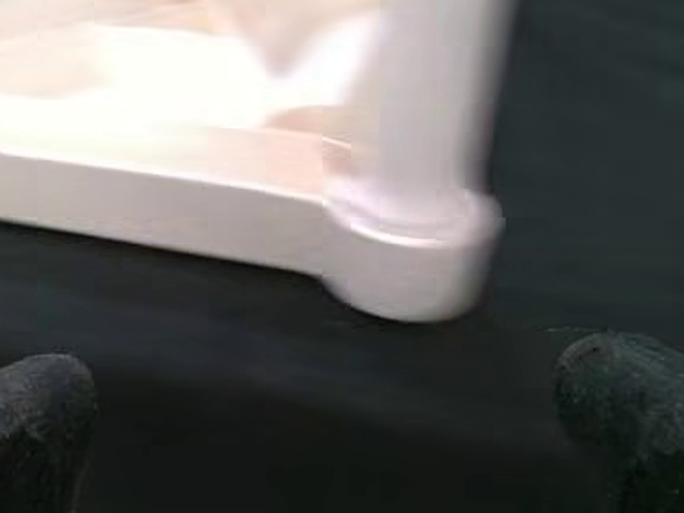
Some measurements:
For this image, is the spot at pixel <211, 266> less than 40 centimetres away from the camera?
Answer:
Yes.
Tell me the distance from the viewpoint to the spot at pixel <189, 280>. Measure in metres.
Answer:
Approximately 0.267 metres.
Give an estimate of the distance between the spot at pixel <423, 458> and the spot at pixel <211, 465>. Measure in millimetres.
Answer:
Approximately 65 millimetres.
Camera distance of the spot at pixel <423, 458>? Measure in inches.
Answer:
Approximately 8.2 inches.
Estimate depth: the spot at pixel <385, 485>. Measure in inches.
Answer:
Approximately 8.3 inches.
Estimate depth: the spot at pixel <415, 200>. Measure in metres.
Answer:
Approximately 0.225 metres.
